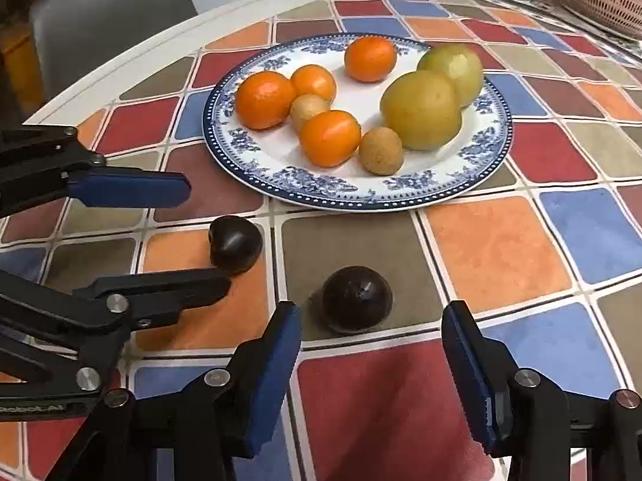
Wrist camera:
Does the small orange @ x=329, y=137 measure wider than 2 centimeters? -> Yes
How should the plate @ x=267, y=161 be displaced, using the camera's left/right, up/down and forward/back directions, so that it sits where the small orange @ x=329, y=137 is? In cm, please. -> Right by 3.6 centimeters, up by 1.2 centimeters and back by 0.6 centimeters
